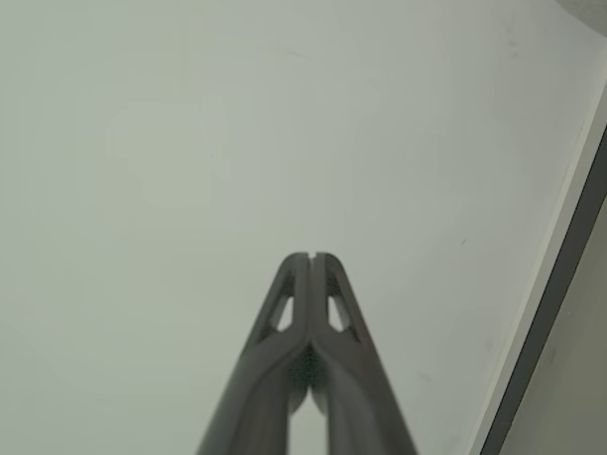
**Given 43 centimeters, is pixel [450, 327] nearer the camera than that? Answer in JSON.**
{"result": false}

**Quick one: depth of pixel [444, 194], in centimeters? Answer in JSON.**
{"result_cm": 70.1}

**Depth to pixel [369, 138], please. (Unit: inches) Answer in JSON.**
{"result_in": 25.9}

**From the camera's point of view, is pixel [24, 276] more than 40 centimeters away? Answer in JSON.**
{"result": true}

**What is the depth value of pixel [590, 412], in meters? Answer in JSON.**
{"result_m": 0.718}

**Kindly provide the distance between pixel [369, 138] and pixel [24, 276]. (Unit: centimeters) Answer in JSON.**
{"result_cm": 54.4}

